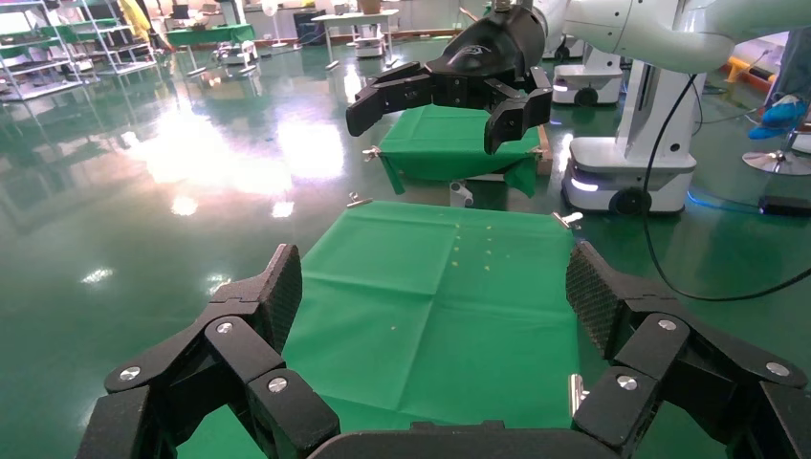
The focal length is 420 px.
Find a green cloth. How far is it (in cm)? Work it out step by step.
Pixel: (431, 145)
Edge pixels: (381, 148), (529, 152)
Apparent size = sqrt((529 - 381)**2 + (152 - 148)**2) = 148 px
Actual size ~ 51.5 cm
Distance = focal length * actual size / apparent size = 420 * 51.5 / 148 = 146.1 cm
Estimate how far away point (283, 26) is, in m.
6.15
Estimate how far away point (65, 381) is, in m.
1.41
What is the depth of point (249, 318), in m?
0.11
